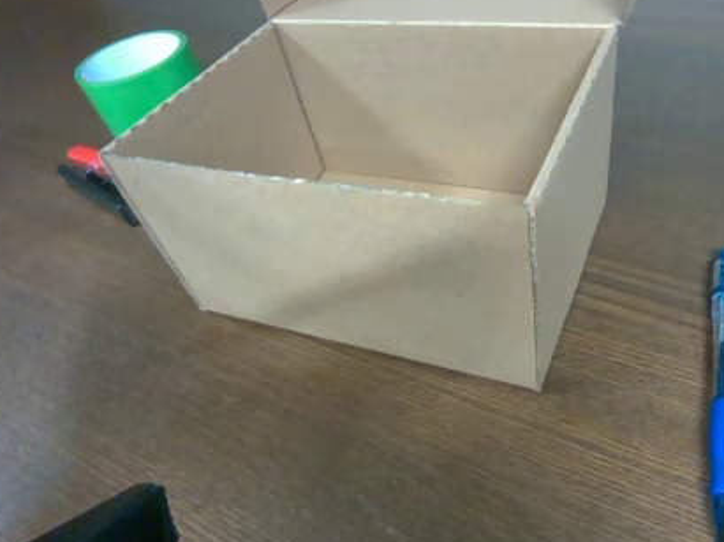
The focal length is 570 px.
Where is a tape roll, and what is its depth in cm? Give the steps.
Position in the image: (148, 78)
Opposite edges: (91, 105), (184, 35)
Size in pixels = √((184 - 91)² + (105 - 35)²) = 116 px
Real size ≈ 9.2 cm
Distance from the camera = focal length · real size / size in pixels = 570 · 9.2 / 116 = 45.2 cm
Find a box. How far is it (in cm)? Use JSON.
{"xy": [356, 219], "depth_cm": 21.2}
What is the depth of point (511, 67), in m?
0.29
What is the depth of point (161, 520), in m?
0.09
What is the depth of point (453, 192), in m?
0.35
